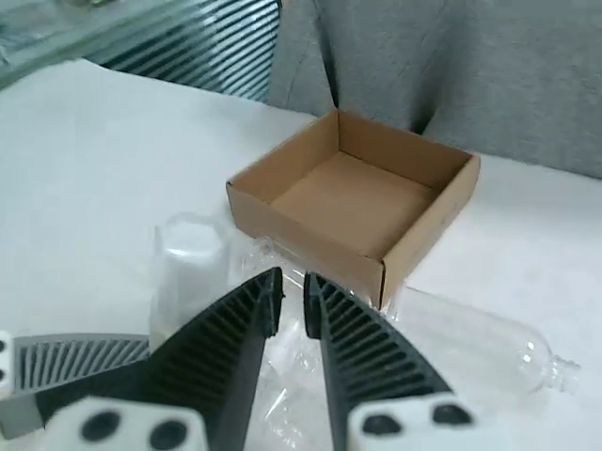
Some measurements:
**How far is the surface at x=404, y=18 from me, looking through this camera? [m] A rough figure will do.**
Roughly 0.42m from the viewpoint.

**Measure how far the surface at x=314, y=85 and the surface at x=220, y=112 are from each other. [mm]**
~126mm

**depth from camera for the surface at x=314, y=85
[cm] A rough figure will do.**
50cm.

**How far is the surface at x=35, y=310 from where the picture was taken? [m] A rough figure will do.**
That's 0.32m.

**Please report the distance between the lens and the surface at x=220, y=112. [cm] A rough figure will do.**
It's 54cm away.

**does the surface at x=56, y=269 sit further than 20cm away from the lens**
yep

